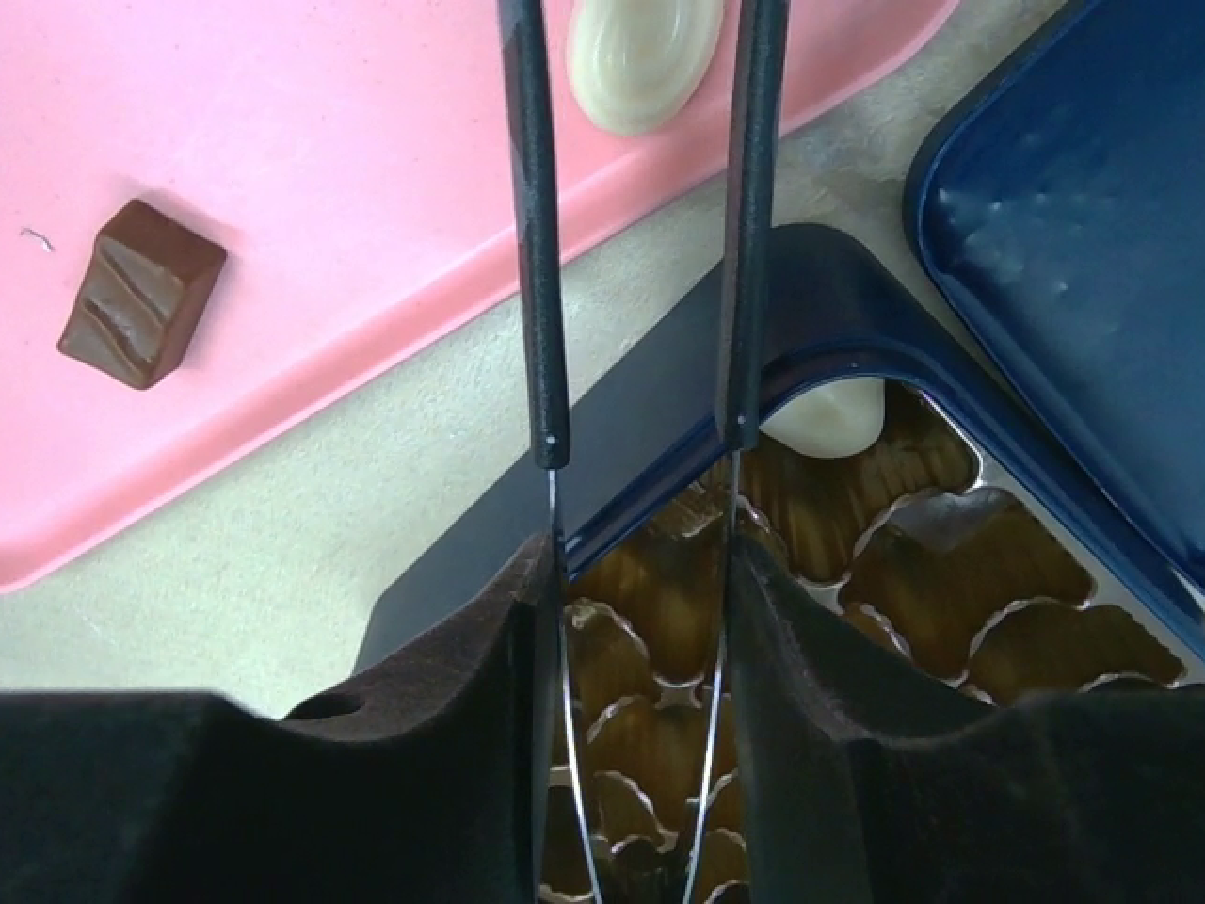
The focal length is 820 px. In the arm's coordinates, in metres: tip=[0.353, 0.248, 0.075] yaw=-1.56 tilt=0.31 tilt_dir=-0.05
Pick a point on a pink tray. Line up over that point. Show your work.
Pink tray: pixel (296, 121)
Spot straight below the gripper: (645, 546)
Offset right in the image ≈ -0.067 m
Offset up in the image ≈ 0.064 m
Image right, in the arm's axes = (cos(yaw), sin(yaw)) = (cos(-1.56), sin(-1.56)) = (0.011, -1.000)
Image up, in the arm's axes = (-sin(yaw), cos(yaw)) = (1.000, 0.011)
Move = offset right × image right + offset up × image up = -0.067 × (0.011, -1.000) + 0.064 × (1.000, 0.011) = (0.063, 0.068) m
Target = tip + move = (0.353, 0.248) + (0.063, 0.068) = (0.416, 0.316) m
Distance to move = √(0.063² + 0.068²) = 0.093 m
Already lined up (within 0.02 m)? 0.093 ≥ 0.02, so no
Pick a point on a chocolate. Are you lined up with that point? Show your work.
Chocolate: pixel (153, 272)
Spot straight below the gripper: (645, 546)
Offset right in the image ≈ -0.098 m
Offset up in the image ≈ 0.038 m
Image right, in the arm's axes = (cos(yaw), sin(yaw)) = (cos(-1.56), sin(-1.56)) = (0.011, -1.000)
Image up, in the arm's axes = (-sin(yaw), cos(yaw)) = (1.000, 0.011)
Move = offset right × image right + offset up × image up = -0.098 × (0.011, -1.000) + 0.038 × (1.000, 0.011) = (0.037, 0.098) m
Target = tip + move = (0.353, 0.248) + (0.037, 0.098) = (0.390, 0.346) m
Distance to move = √(0.037² + 0.098²) = 0.105 m
Lined up (within 0.02 m)? 0.105 ≥ 0.02, so no
